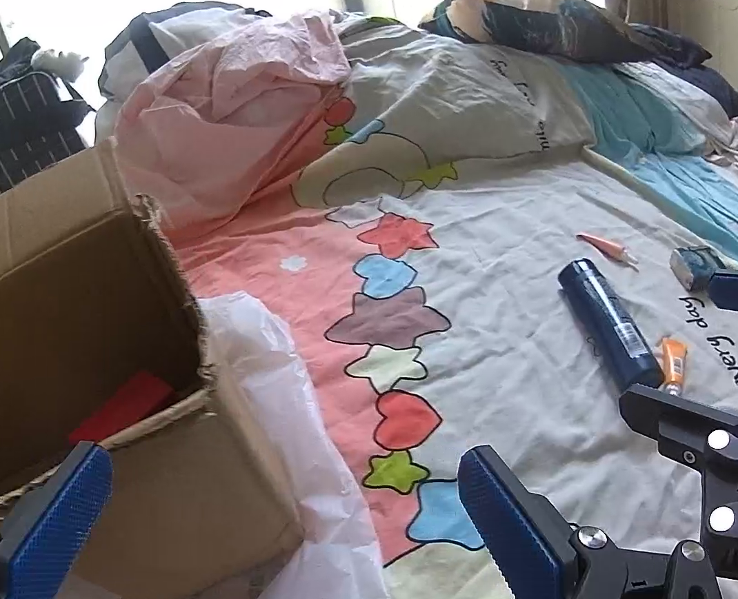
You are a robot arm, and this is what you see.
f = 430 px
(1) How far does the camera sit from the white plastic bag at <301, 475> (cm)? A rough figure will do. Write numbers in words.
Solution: Twenty-three centimetres
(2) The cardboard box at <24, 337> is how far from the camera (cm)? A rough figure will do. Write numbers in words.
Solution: Twenty centimetres
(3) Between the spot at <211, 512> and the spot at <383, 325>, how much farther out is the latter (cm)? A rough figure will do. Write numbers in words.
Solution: Twenty centimetres
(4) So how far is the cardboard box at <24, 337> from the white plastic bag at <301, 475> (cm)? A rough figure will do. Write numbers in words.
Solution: Twenty centimetres
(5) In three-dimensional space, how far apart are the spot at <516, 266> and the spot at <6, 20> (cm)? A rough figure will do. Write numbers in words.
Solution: One hundred sixty-six centimetres
